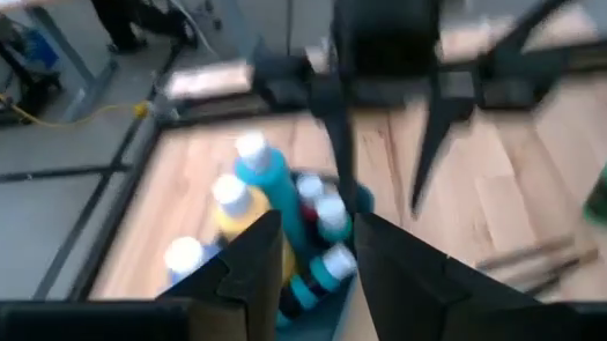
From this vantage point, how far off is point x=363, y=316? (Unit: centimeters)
38.4 cm
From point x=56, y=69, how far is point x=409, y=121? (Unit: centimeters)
309.6 cm
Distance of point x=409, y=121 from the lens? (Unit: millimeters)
554 mm
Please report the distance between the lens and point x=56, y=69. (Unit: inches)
108.6 in
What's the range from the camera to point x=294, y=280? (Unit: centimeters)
37.8 cm
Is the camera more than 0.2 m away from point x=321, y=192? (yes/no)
yes
